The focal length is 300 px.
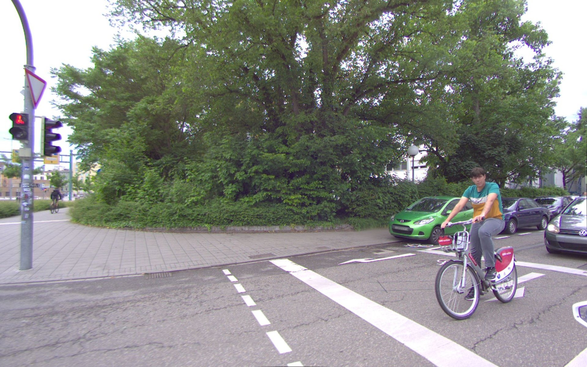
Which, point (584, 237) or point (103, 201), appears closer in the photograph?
point (584, 237)

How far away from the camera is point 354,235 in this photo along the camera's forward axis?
10.0m

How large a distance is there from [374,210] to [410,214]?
3518mm

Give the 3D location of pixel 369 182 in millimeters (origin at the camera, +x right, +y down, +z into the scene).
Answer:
(3183, -144, 12980)

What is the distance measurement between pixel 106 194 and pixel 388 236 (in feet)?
41.4

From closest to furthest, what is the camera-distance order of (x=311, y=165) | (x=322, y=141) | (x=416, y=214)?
(x=416, y=214) < (x=322, y=141) < (x=311, y=165)

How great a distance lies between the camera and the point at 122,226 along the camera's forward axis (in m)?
10.9

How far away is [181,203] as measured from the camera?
1162 cm

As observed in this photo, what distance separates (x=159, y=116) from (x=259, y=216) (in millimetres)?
14294

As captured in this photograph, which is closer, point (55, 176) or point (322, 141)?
point (322, 141)

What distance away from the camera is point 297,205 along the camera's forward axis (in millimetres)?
12035

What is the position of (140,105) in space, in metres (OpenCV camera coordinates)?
(-8.51, -4.24, 16.47)

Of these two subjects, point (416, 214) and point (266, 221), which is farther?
point (266, 221)

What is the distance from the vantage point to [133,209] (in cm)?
1205

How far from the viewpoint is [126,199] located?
12.4 meters

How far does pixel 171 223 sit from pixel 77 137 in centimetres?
1410

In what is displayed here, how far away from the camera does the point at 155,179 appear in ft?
42.7

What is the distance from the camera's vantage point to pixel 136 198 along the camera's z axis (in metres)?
12.3

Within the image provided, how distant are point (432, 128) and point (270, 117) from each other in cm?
886

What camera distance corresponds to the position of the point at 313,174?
12.7 metres

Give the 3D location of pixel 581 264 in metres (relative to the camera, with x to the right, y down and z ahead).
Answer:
(5.56, 1.47, 5.86)

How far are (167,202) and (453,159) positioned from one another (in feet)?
57.0

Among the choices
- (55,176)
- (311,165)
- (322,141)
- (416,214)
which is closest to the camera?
(416,214)
